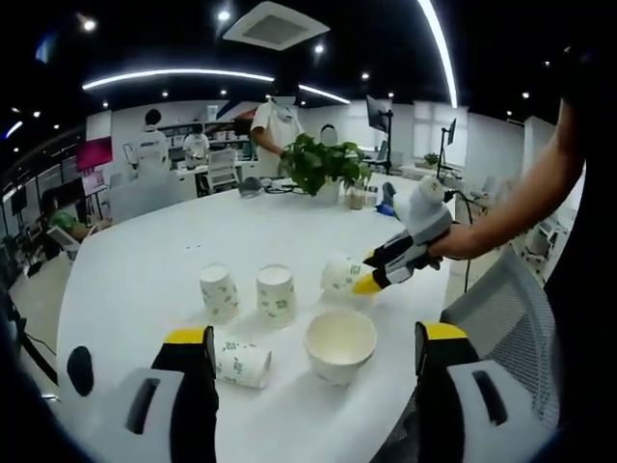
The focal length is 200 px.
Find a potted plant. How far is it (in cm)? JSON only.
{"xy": [318, 168], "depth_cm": 77.2}
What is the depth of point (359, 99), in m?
5.188
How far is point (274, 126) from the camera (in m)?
1.509
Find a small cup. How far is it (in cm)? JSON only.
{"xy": [341, 337], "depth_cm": 19.6}
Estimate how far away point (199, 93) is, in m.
3.824
